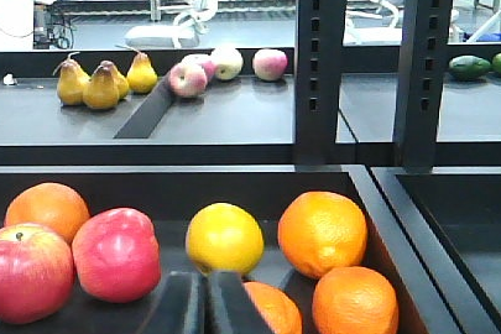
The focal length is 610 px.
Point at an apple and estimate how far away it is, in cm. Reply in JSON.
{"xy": [21, 270], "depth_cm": 56.1}
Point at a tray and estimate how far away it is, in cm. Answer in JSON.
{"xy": [486, 245], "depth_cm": 72.0}
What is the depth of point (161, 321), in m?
0.10
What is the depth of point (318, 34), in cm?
73.7
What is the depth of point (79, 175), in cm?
78.9
